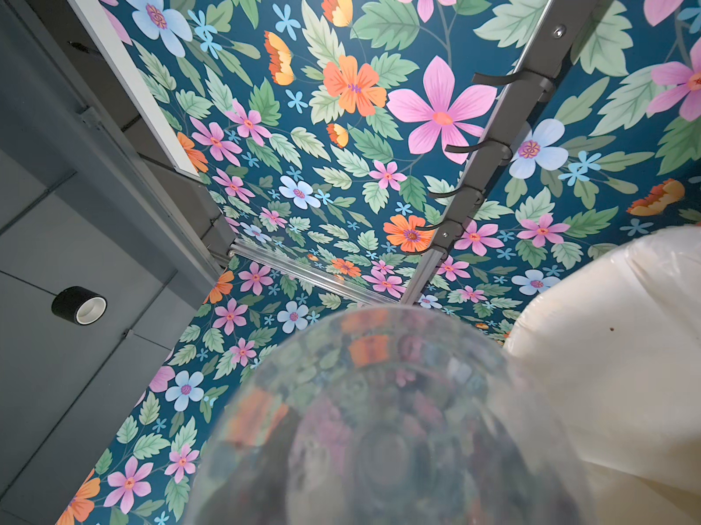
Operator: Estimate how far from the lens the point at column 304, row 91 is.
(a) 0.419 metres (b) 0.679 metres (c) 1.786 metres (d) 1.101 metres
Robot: (a) 0.419 metres
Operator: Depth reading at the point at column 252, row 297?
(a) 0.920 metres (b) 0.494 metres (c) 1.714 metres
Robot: (a) 0.920 metres
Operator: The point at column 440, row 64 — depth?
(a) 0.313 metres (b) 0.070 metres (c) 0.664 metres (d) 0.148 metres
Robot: (a) 0.313 metres
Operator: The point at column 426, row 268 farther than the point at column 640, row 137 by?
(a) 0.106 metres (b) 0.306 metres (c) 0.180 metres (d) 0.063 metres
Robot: (b) 0.306 metres
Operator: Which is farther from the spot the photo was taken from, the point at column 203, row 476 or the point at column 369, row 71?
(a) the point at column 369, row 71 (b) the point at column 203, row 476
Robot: (a) the point at column 369, row 71
